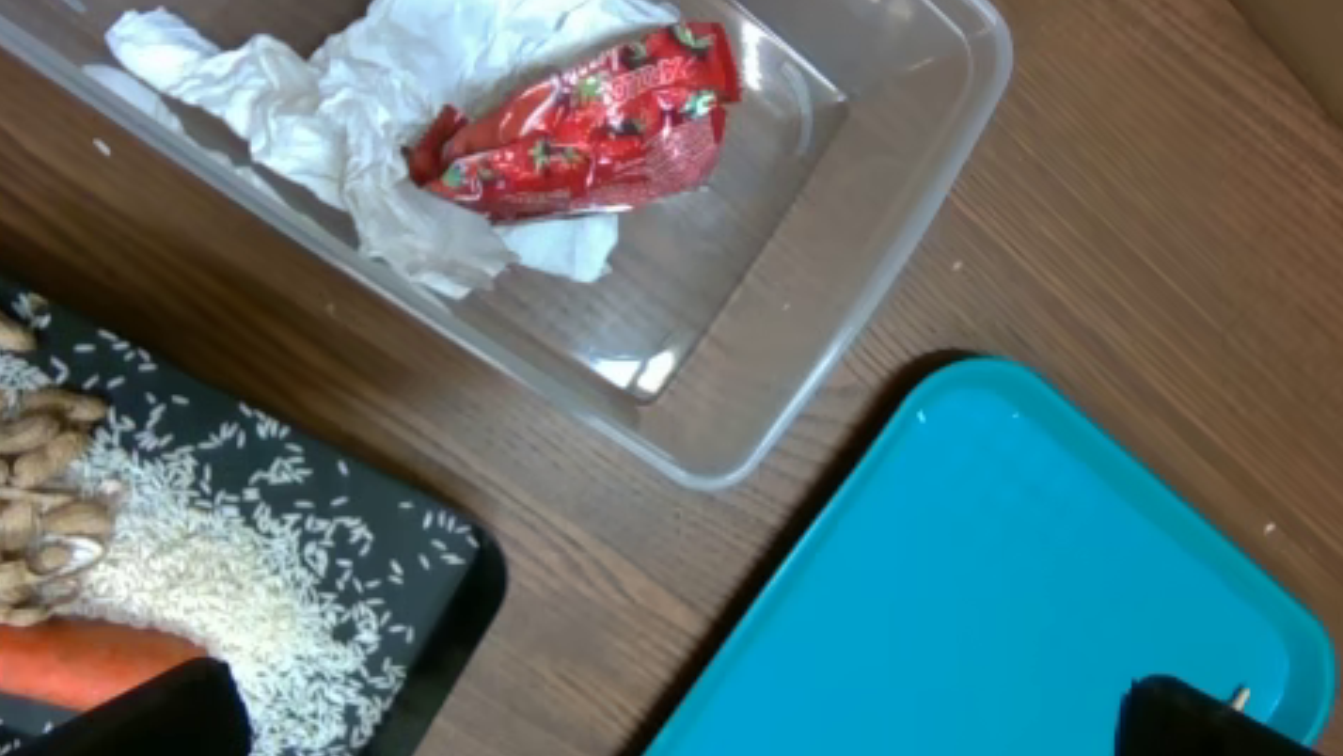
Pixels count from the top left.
Is the red wrapper @ (x=602, y=142)'s width under 2 centimetres? Return a boolean.

false

What's the end-to-end length of the red wrapper @ (x=602, y=142)? Report lengths in cm. Don't use digits.

eleven centimetres

